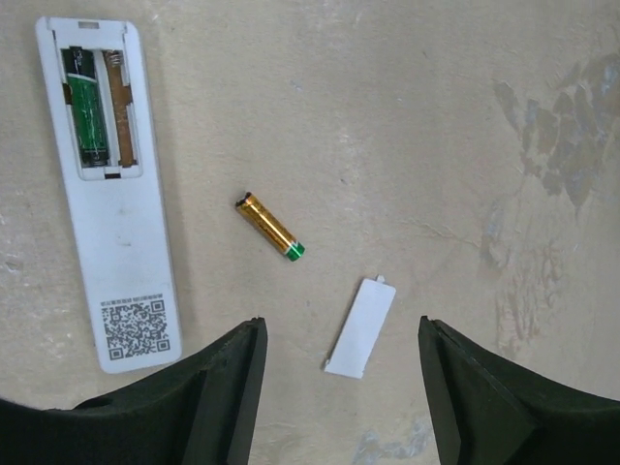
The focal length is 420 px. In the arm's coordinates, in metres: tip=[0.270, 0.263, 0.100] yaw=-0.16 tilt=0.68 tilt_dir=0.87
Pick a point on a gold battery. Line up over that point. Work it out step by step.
Gold battery: pixel (251, 208)
Where the gripper would land: (285, 254)
Offset right in the image ≈ -0.016 m
Offset up in the image ≈ 0.025 m
Image right, in the arm's axes = (cos(yaw), sin(yaw)) = (cos(-0.16), sin(-0.16)) = (0.987, -0.159)
Image up, in the arm's axes = (-sin(yaw), cos(yaw)) = (0.159, 0.987)
Move = offset right × image right + offset up × image up = -0.016 × (0.987, -0.159) + 0.025 × (0.159, 0.987) = (-0.012, 0.027) m
Goal = tip + move = (0.270, 0.263) + (-0.012, 0.027) = (0.258, 0.290) m
Distance to move = √((-0.012)² + 0.027²) = 0.030 m
Lined up to begin with (within 0.02 m)? 0.030 ≥ 0.02, so no
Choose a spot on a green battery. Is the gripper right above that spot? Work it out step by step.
Green battery: pixel (79, 65)
Where the gripper would land: (285, 254)
Offset right in the image ≈ -0.080 m
Offset up in the image ≈ 0.087 m
Image right, in the arm's axes = (cos(yaw), sin(yaw)) = (cos(-0.16), sin(-0.16)) = (0.987, -0.159)
Image up, in the arm's axes = (-sin(yaw), cos(yaw)) = (0.159, 0.987)
Move = offset right × image right + offset up × image up = -0.080 × (0.987, -0.159) + 0.087 × (0.159, 0.987) = (-0.065, 0.099) m
Goal = tip + move = (0.270, 0.263) + (-0.065, 0.099) = (0.205, 0.362) m
Distance to move = √((-0.065)² + 0.099²) = 0.118 m
Lined up (within 0.02 m)? 0.118 ≥ 0.02, so no
